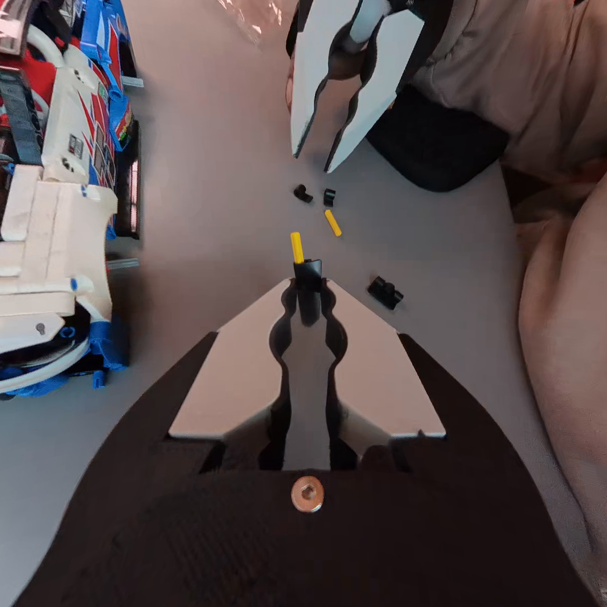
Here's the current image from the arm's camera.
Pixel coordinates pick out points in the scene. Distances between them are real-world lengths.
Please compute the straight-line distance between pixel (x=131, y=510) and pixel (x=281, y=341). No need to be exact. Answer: 6 cm
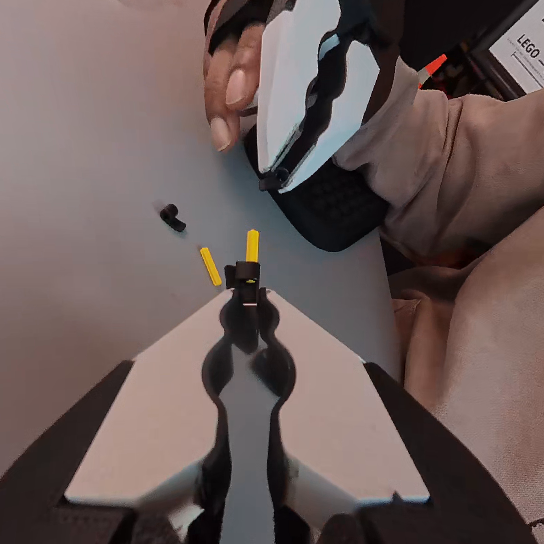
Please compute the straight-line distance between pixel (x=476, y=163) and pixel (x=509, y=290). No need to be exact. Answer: 16 cm
